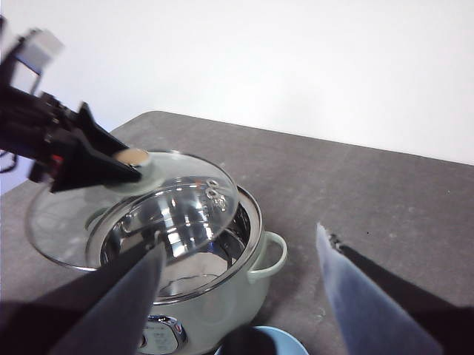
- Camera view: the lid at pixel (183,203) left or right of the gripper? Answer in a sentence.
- With respect to the fingers, the lid at pixel (183,203) is located on the left.
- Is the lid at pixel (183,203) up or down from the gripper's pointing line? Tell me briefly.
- Go down.
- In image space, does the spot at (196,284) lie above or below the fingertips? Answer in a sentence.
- In the camera image, the spot at (196,284) is below the fingertips.
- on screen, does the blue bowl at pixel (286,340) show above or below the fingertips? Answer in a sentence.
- In the shot, the blue bowl at pixel (286,340) is below the fingertips.
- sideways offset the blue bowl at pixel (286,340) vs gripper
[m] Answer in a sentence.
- Lining my fingers up with the blue bowl takes a sideways move of 0.053 metres right.
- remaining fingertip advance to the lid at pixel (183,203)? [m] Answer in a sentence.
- Along where the gripper points, the separation between its tips and the lid at pixel (183,203) is 0.359 metres.
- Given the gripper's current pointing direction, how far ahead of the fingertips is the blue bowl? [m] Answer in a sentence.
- The remaining forward travel before the fingers are even with the blue bowl is 0.186 metres.
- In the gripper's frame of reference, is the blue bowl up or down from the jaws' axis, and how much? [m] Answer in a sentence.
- In the gripper's frame, the blue bowl sits relative to its pointing line, up or down, at 0.255 metres down.
